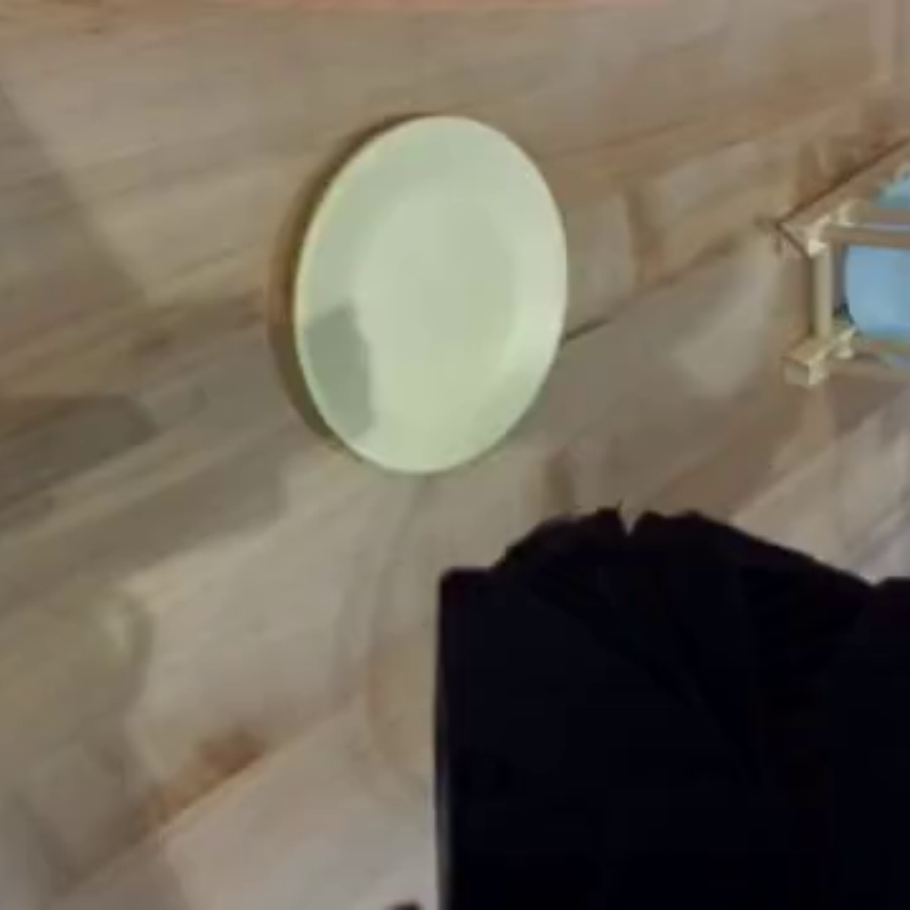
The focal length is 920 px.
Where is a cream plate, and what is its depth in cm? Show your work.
Location: (428, 319)
Endpoints: (429, 117), (429, 471)
Size in pixels = 471 - 117 = 354 px
Actual size ≈ 11.6 cm
Depth = focal length · actual size / size in pixels = 920 · 11.6 / 354 = 30.1 cm
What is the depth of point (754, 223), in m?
0.417
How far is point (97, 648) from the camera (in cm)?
26.5
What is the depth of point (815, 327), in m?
0.464
